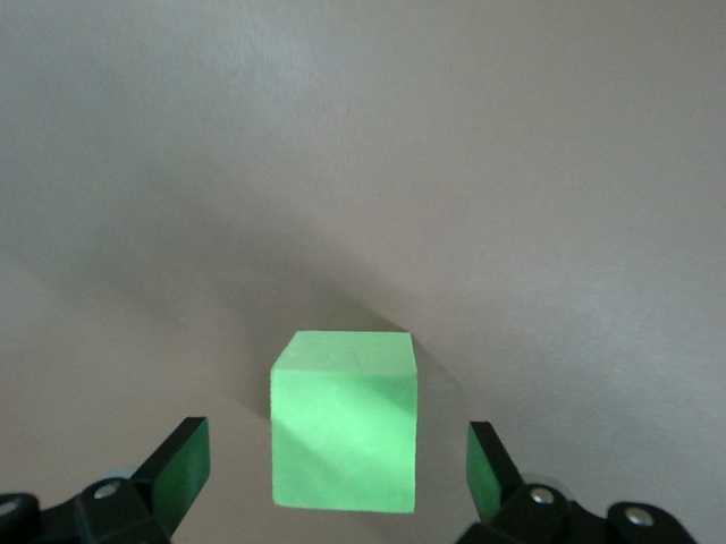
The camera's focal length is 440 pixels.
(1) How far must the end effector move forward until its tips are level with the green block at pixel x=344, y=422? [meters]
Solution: 0.006
